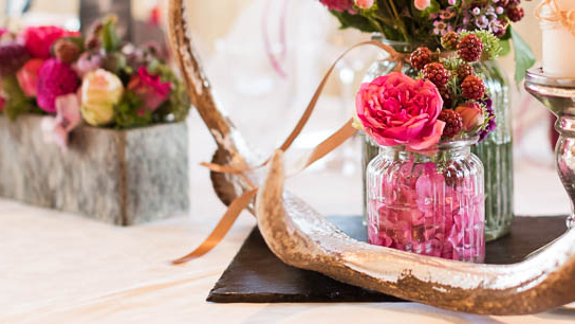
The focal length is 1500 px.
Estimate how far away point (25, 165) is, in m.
1.312
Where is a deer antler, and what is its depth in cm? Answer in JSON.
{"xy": [438, 274], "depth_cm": 98.4}
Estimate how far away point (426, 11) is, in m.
1.094
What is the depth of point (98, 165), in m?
1.251
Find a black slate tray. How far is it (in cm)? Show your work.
Pixel: (322, 289)
Edge pixels: (214, 286), (563, 231)
Size in pixels = √((563 - 214)² + (286 - 231)²) = 353 px
True size ≈ 25.2 cm
Depth = focal length · true size / size in pixels = 1500 · 25.2 / 353 = 107.1 cm
